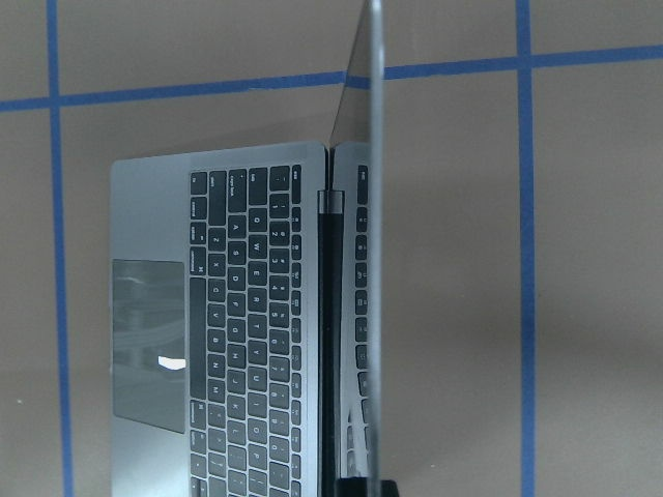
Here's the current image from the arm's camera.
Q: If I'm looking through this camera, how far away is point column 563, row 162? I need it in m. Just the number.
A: 0.361
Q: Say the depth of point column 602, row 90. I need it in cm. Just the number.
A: 35.5
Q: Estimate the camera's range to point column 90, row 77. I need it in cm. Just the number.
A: 42.5
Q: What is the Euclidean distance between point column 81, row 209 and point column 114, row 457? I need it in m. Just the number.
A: 0.218
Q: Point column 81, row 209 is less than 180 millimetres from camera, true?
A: No
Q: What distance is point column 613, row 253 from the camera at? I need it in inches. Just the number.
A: 14.0
